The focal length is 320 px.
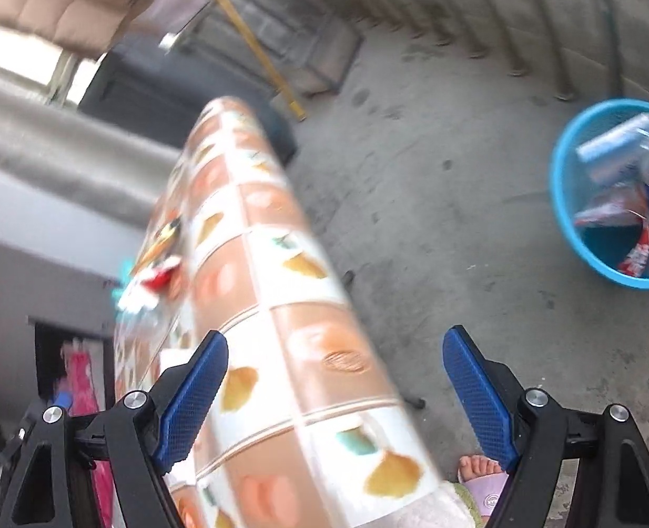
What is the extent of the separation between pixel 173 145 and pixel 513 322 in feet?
3.49

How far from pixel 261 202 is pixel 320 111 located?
93.4 centimetres

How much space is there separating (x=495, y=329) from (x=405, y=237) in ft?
1.01

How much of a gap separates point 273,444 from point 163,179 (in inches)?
38.47

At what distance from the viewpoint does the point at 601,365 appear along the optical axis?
1.249 ft

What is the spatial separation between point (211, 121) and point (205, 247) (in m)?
0.36

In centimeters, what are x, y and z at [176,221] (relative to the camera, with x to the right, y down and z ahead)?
(-23.8, -6.6, 48.1)

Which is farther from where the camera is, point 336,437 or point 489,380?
point 336,437

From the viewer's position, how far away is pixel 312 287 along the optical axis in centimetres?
28.6

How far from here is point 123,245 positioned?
41.68 inches

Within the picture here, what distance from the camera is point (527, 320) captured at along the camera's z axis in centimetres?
50.5

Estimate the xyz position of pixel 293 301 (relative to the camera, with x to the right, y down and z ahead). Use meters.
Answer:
(-0.025, 0.031, 0.267)

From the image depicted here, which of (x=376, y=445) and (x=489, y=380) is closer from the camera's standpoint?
(x=489, y=380)

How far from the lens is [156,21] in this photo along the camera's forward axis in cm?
88.6

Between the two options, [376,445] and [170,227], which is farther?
[170,227]

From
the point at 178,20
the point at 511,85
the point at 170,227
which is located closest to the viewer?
the point at 170,227

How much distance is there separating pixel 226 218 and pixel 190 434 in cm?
29.9

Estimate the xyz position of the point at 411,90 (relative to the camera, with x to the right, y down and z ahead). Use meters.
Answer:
(0.257, -0.513, 0.842)

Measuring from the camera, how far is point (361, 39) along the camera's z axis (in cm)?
108.4

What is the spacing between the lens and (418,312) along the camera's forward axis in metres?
0.68

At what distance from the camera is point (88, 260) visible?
1.03m

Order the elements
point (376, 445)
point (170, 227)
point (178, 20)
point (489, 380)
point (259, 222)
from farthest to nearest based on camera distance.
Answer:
point (178, 20) > point (170, 227) > point (259, 222) > point (376, 445) > point (489, 380)

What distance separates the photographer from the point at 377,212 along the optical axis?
2.718ft
